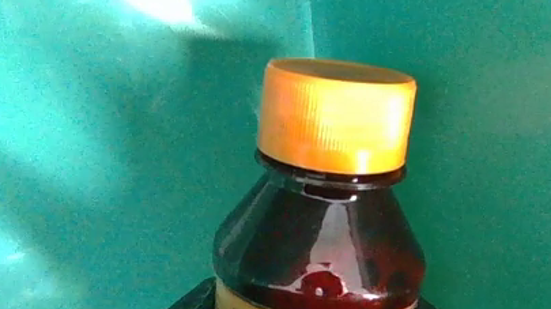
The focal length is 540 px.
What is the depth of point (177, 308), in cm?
11.8
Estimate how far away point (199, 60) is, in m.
0.142
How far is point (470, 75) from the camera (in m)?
0.110
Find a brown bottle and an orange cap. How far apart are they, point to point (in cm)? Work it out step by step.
Brown bottle: at (320, 262), depth ≈ 9.0 cm
Orange cap: at (336, 117), depth ≈ 8.8 cm
Gap across the image ≈ 2.4 cm
Depth gap = 9.0 - 8.8 = 0.2 cm
Straight-line distance = sqrt(gap across the image^2 + depth gap^2) = sqrt(2.4^2 + 0.2^2) = 2.4 cm
